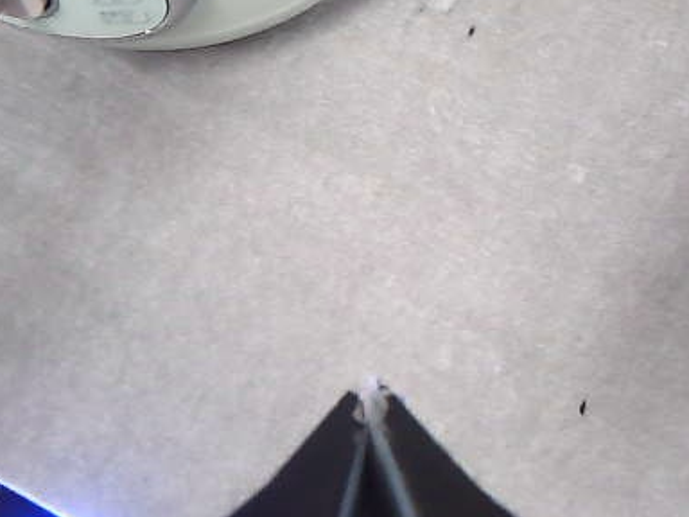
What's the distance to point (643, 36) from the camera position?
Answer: 0.345 m
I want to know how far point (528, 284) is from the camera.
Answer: 0.328 m
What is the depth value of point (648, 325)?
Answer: 0.321 m
